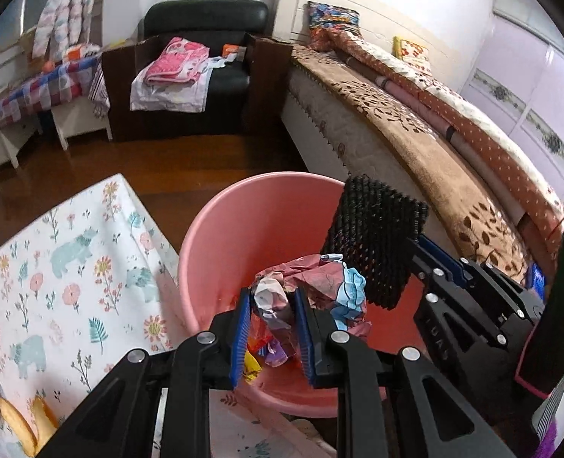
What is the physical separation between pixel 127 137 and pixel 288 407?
4.419 ft

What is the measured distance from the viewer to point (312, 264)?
14.2cm

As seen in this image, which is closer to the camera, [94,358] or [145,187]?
[94,358]

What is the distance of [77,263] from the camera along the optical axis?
159 mm

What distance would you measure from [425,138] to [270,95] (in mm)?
803

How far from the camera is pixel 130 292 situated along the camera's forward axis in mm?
157

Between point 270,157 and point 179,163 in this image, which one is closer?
point 179,163

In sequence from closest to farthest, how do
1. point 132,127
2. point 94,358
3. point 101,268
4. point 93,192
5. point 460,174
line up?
point 94,358 < point 101,268 < point 93,192 < point 460,174 < point 132,127

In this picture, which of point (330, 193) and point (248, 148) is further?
point (248, 148)

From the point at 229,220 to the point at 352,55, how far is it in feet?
3.858

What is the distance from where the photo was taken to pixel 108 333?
13.6cm

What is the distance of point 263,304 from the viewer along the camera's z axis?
0.109 meters

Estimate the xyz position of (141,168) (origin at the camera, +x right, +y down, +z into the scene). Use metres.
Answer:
(-0.646, -0.288, 0.916)

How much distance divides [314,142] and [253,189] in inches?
28.68

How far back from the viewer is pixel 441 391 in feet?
0.148

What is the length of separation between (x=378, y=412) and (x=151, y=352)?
0.530 ft

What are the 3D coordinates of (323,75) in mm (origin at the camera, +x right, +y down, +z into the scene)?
(160, -585, 740)

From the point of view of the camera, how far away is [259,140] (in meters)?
1.176

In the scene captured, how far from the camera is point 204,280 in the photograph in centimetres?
18.2

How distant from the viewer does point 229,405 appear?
12.4 centimetres

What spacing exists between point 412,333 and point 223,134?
3.989 feet

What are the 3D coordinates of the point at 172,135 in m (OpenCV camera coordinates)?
(-0.566, -0.495, 1.058)

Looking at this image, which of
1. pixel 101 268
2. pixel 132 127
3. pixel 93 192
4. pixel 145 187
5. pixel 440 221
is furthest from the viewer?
pixel 132 127
